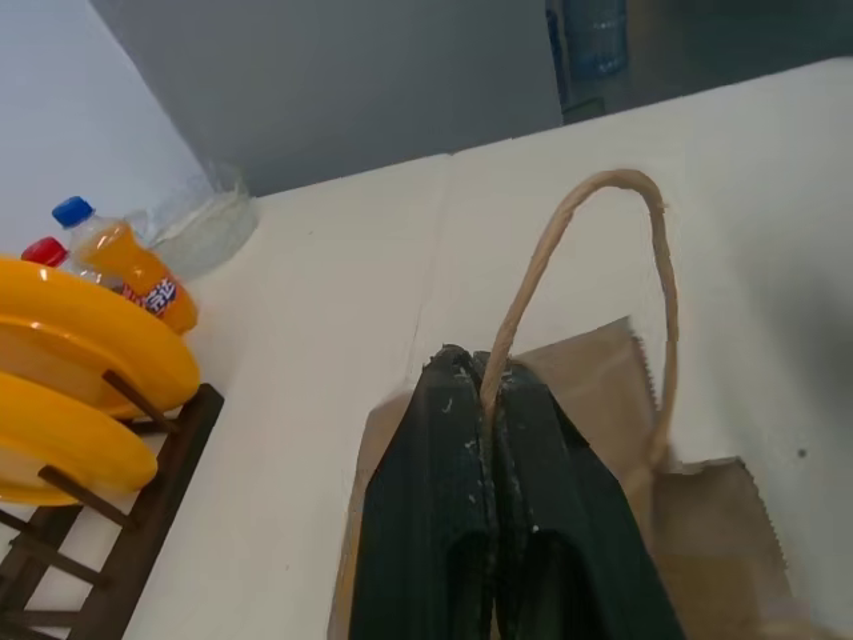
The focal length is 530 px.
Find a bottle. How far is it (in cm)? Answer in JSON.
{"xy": [104, 246], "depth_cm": 45.7}
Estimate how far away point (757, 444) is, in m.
0.269
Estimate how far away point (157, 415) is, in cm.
38.5
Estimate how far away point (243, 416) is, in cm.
41.9
